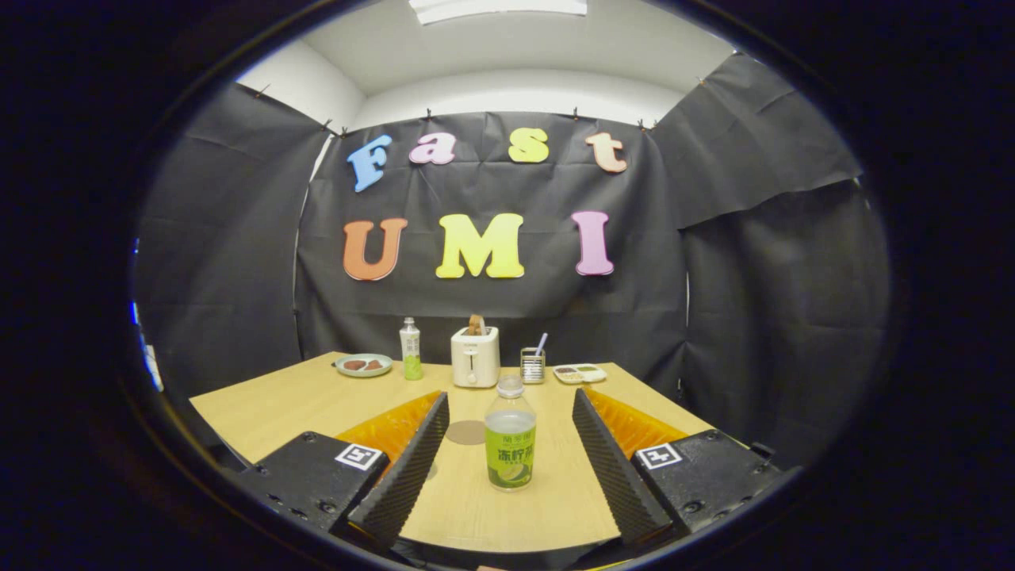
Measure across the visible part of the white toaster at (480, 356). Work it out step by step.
Actual size ≈ 12.1 cm
Edges: (451, 358), (499, 356)
Size in the image = √((499 - 451)² + (358 - 356)²) = 48 px
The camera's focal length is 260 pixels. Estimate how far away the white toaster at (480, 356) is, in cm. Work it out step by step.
Depth = focal length × actual size / size in the image = 260 × 12.1 / 48 = 65.5 cm
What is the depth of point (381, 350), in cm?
86.2
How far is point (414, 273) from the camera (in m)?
0.896
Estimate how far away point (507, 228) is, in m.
0.931
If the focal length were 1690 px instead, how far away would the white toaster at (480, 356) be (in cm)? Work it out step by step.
Depth = focal length × actual size / size in the image = 1690 × 12.1 / 48 = 426.0 cm
